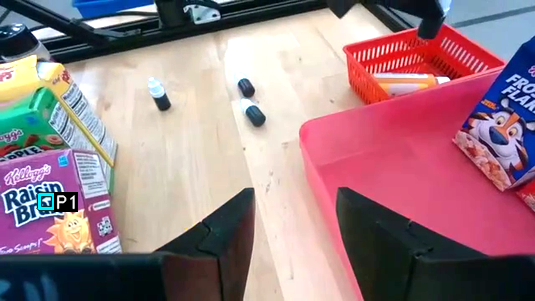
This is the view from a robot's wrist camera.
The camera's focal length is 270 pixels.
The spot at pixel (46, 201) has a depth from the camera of 21.0 centimeters.
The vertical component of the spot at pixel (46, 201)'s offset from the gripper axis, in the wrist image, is 5.4 centimeters down.
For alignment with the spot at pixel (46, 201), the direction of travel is left.
